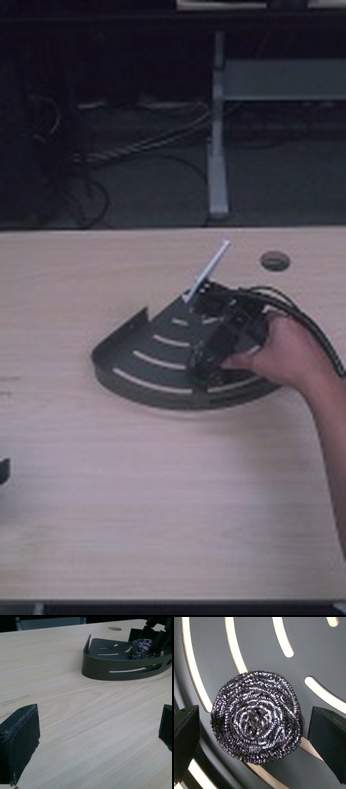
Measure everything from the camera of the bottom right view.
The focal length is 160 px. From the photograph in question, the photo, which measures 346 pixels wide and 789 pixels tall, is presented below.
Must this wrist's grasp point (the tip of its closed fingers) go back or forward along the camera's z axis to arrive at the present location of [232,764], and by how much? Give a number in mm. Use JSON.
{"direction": "forward", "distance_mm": 19}

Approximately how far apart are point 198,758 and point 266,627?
0.127 metres

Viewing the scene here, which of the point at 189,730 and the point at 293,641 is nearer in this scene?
the point at 189,730

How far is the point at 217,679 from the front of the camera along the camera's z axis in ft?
0.434

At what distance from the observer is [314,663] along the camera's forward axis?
130mm

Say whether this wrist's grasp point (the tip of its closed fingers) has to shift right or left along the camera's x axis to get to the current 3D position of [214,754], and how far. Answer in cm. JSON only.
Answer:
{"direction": "left", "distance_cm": 3.3}

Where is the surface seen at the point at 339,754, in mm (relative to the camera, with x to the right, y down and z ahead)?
(36, 23, 75)

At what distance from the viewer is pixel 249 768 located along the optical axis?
0.431ft

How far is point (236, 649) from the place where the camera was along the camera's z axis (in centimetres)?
13.2

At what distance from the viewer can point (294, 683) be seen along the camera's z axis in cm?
13.0

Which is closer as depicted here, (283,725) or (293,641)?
(283,725)

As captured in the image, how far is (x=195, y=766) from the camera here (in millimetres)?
131

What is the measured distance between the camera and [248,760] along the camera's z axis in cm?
9.5

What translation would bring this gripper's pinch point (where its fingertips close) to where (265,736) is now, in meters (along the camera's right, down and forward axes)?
(0.009, 0.013, -0.021)

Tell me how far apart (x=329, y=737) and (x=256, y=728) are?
3.8cm

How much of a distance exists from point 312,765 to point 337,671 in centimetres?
7.7

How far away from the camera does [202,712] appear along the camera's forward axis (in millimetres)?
132

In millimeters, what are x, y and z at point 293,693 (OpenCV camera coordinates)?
(19, -6, 96)

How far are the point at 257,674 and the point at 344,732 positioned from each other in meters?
0.054

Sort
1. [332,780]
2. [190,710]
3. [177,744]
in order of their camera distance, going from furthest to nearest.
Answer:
1. [332,780]
2. [190,710]
3. [177,744]

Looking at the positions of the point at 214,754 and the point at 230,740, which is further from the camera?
the point at 214,754

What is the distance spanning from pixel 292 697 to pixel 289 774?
0.070 m

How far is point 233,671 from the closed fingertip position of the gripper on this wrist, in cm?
4.2

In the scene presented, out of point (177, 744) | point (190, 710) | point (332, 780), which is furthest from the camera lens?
point (332, 780)

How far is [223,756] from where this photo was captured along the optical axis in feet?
0.430

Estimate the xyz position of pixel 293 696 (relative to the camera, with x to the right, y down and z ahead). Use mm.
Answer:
(19, -4, 96)
